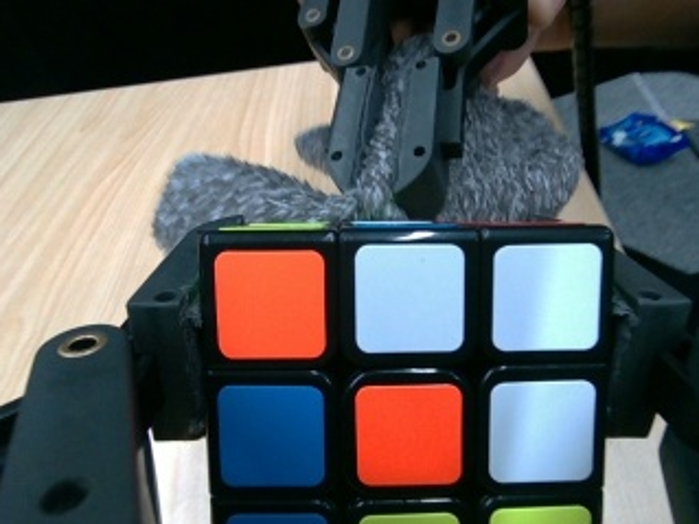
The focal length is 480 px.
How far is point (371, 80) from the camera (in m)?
0.130
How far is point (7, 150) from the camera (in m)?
0.432
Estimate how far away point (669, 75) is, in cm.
147.8
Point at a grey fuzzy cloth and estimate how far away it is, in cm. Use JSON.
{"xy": [516, 169], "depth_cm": 15.0}
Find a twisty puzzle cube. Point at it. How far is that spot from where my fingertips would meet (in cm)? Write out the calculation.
Where the fingertips would meet: at (395, 271), depth ≈ 11.2 cm
Twisty puzzle cube: at (406, 338), depth ≈ 7.2 cm
Ahead = object depth - fingertip depth = 7.2 - 11.2 = -4.0 cm
Right of the fingertips ≈ -0.2 cm
Down from the fingertips ≈ 0.9 cm
Straight-line distance = √(ahead² + right² + down²) = √((-4.0)² + (-0.2)² + 0.9²) = 4.1 cm
